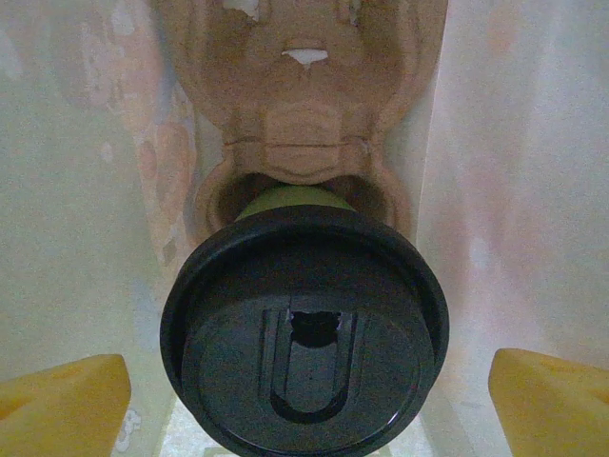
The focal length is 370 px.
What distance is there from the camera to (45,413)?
66mm

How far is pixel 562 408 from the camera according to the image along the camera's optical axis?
0.069 m

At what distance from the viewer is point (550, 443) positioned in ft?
0.239

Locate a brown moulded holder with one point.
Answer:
[304, 143]

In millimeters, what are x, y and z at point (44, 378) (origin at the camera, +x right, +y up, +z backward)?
(-55, -31, -77)

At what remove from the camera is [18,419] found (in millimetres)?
62

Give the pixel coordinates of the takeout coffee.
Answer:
(304,333)

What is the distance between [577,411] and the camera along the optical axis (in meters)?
0.066

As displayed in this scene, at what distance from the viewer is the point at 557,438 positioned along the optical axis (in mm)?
71

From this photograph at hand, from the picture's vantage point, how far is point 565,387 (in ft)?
0.230

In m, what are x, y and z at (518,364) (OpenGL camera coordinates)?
(0.048, -0.030, -0.083)

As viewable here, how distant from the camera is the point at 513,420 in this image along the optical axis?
8.5 cm

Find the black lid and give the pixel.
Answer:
(304, 276)
